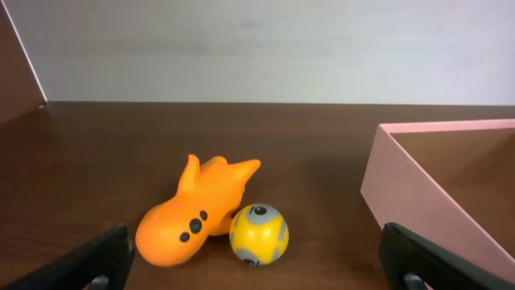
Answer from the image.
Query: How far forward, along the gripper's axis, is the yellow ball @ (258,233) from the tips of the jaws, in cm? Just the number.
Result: 10.5
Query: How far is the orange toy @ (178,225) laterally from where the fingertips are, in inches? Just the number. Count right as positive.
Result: -2.9
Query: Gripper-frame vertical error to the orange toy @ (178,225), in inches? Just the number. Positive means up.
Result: -3.8
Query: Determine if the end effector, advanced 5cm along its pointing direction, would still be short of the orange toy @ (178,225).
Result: yep
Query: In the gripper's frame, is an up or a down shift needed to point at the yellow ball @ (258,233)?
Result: down
